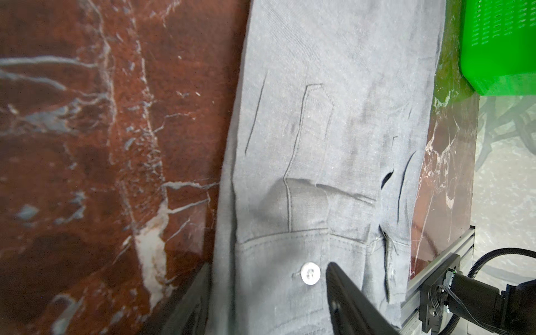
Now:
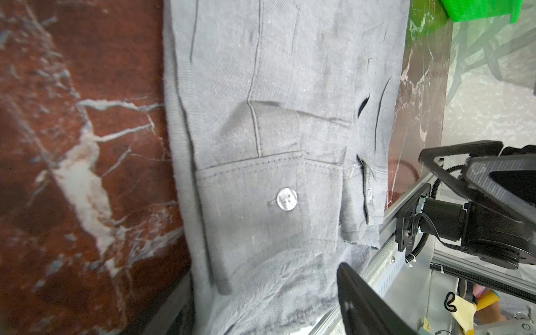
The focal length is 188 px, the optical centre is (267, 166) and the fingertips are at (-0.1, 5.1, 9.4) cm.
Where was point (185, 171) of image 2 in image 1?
[226, 242]
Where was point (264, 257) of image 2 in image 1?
[284, 330]
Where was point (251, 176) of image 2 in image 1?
[281, 249]
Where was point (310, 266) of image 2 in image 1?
out of view
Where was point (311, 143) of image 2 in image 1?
[337, 219]
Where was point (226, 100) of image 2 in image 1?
[267, 179]
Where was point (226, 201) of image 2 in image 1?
[257, 273]
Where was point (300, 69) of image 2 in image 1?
[330, 150]
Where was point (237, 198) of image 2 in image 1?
[266, 269]
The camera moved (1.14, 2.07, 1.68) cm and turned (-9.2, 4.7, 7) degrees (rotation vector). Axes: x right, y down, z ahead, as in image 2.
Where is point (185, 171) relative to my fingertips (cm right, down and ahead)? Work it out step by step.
In image 1: (226, 242)
Lens distortion: small, but non-square pixels can throw off triangulation
Estimated depth ≈ 8.3 cm
Right of the camera = (x − centre x) × depth ÷ focal length = (185 − 267) × 8.3 ÷ 188 = -3.6 cm
Down from the camera = (y − centre y) × depth ÷ focal length = (171 − 166) × 8.3 ÷ 188 = 0.2 cm
Offset = (right, down, depth) − fingertips = (-3.6, 0.2, 8.3) − (-0.1, 5.1, 9.4) = (-3.5, -4.9, -1.1) cm
Between the fingers? no
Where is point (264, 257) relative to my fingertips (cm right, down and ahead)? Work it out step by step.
In image 1: (284, 330)
Lens distortion: small, but non-square pixels can throw off triangulation
Estimated depth ≈ 10.2 cm
Right of the camera ≈ -0.1 cm
Down from the camera ≈ 4.6 cm
Offset = (right, down, depth) − fingertips = (-0.1, 4.6, 10.2) − (-0.1, 5.1, 9.4) = (0.0, -0.5, 0.8) cm
Between the fingers? maybe
